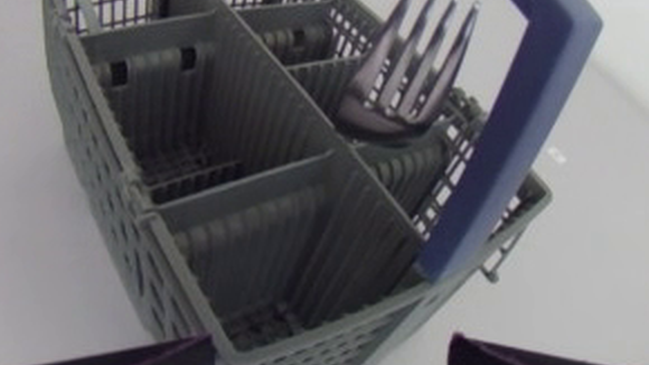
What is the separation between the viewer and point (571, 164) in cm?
43.3

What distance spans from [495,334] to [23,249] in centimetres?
27.7

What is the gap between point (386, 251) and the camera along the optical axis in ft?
0.567

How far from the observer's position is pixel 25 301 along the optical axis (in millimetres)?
222

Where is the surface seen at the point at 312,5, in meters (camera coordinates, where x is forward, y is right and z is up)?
(0.262, -0.007, 0.095)

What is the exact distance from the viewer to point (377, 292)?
18.1 centimetres

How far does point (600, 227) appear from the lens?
0.387 metres

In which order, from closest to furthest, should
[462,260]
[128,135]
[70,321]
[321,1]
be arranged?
1. [462,260]
2. [70,321]
3. [128,135]
4. [321,1]

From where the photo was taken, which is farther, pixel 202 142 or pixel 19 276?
pixel 202 142

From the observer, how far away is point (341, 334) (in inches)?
5.44

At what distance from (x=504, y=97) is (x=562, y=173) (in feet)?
1.159

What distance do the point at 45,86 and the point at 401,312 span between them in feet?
0.981

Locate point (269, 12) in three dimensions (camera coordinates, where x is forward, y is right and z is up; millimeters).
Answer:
(254, -29, 89)

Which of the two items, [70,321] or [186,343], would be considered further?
[70,321]

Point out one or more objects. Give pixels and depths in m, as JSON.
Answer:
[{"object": "blue handle", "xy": [542, 59], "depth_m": 0.100}]

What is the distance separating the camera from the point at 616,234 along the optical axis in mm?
387

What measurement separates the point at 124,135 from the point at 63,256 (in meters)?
0.073

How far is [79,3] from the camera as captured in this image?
0.729 ft
